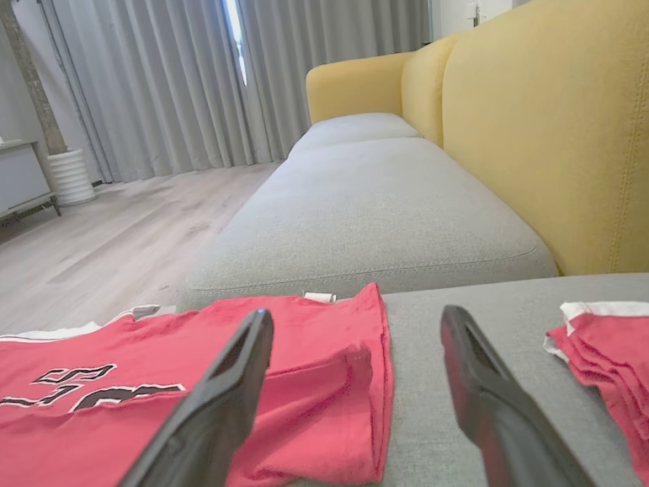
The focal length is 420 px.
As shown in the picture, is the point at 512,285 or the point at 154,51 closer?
the point at 512,285

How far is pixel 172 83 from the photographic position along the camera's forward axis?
3.584 metres

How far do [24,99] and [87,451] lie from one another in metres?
3.721

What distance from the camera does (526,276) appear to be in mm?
538

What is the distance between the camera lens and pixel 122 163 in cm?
384.0

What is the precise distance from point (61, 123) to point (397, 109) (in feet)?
8.604

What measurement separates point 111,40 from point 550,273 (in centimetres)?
392.4

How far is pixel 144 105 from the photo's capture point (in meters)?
3.667

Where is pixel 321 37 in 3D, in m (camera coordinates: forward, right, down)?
(3.389, -0.013, -1.589)

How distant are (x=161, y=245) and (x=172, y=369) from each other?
1.741 meters

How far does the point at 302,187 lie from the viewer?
3.012 ft

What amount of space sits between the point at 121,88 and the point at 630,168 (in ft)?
12.907

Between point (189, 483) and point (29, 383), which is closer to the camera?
point (189, 483)

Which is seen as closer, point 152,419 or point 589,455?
point 589,455

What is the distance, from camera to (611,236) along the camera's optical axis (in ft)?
1.621

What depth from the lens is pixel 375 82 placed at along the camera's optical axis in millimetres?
2617

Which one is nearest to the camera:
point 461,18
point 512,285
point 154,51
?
point 512,285

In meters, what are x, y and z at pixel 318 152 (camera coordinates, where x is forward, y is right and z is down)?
(1.418, -0.017, -0.300)

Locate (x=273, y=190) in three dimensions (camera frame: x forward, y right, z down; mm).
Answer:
(978, -114, -119)

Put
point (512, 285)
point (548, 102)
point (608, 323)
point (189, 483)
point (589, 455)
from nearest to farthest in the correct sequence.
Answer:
point (189, 483)
point (589, 455)
point (608, 323)
point (512, 285)
point (548, 102)

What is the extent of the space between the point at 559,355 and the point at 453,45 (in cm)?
142.4

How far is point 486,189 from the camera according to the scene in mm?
789

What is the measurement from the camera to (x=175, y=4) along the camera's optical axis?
3394mm
